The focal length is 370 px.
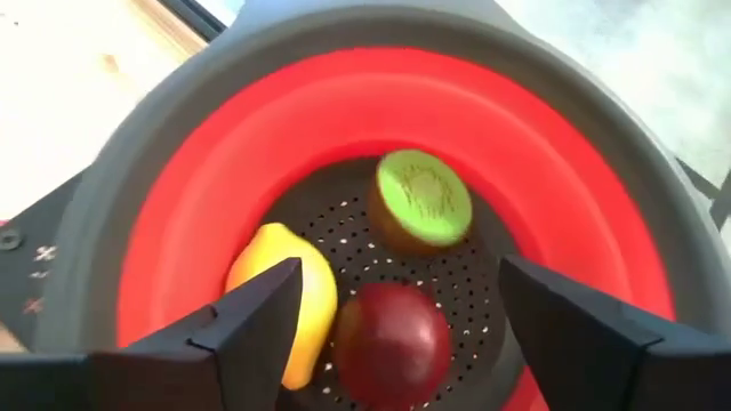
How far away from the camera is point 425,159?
6.78 inches

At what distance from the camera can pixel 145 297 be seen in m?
0.109

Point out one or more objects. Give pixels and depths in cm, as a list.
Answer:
- red bowl (548, 171): 16.0 cm

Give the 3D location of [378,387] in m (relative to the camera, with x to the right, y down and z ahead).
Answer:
(0.002, 0.062, 0.126)

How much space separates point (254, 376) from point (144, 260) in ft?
0.205

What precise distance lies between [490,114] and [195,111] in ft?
0.386

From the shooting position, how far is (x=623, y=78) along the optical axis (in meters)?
1.610

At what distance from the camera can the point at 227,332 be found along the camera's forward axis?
0.063 metres

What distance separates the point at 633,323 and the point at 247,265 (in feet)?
0.392

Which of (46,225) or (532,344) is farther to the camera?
(46,225)

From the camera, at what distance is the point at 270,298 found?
7.9cm

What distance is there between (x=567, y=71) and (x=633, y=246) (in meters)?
0.071

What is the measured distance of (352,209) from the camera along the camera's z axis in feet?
0.593

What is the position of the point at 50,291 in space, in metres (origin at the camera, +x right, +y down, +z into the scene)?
(-0.078, 0.021, 0.089)

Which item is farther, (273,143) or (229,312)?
(273,143)

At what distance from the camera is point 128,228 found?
0.347ft

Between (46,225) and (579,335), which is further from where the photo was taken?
(46,225)

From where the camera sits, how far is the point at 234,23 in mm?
124
